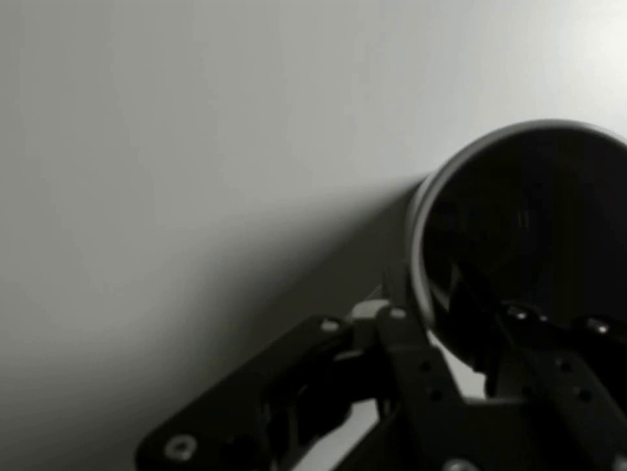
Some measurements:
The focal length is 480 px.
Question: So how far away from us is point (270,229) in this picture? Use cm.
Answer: 27.1 cm.

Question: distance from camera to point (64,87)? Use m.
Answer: 0.274 m.

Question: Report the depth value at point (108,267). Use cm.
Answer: 28.4 cm.

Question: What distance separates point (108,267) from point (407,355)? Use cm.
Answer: 22.8 cm.

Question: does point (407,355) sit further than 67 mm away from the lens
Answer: Yes.

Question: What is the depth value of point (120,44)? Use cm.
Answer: 26.8 cm.

